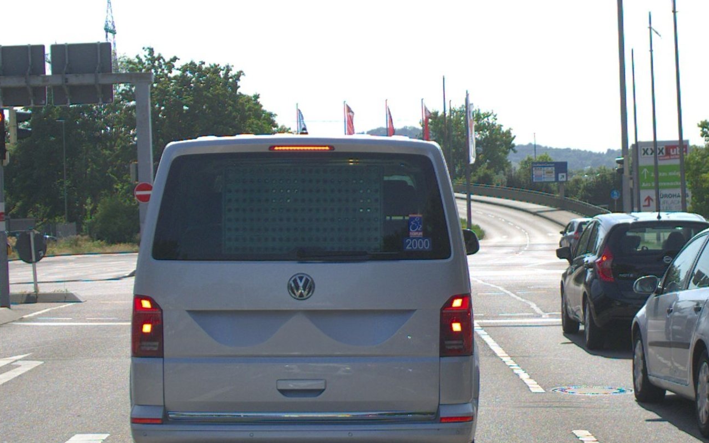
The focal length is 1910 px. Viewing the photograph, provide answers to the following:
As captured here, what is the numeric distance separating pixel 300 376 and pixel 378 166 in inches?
45.3

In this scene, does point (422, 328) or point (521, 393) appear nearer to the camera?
point (422, 328)

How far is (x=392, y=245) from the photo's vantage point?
9862mm

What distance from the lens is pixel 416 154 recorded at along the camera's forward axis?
32.8 feet

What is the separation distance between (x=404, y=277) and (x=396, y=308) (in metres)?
0.16

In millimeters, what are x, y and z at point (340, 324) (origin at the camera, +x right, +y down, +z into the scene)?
(-74, 526, 9839)

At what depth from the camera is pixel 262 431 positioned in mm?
9700

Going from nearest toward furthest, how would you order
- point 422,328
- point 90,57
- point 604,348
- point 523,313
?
1. point 422,328
2. point 604,348
3. point 523,313
4. point 90,57

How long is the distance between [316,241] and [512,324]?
622 inches

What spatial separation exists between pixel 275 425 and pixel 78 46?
158ft

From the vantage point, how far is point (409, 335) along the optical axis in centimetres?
979

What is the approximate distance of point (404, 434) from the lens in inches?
384

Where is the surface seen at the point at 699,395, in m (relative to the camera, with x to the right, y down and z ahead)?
(2.47, 1.23, 13.57)

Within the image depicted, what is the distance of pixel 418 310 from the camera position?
32.2 ft

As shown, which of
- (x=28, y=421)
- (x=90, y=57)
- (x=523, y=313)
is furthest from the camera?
(x=90, y=57)

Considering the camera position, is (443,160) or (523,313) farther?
(523,313)

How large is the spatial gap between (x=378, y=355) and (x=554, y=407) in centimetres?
547

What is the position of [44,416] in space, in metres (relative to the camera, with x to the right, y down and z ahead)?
(-2.36, 1.48, 14.59)

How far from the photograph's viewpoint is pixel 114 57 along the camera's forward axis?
57013 millimetres

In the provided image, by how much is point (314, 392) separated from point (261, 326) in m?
0.47

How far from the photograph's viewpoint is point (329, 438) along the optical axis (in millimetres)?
9712

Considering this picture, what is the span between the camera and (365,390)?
385 inches

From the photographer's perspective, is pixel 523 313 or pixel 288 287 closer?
pixel 288 287
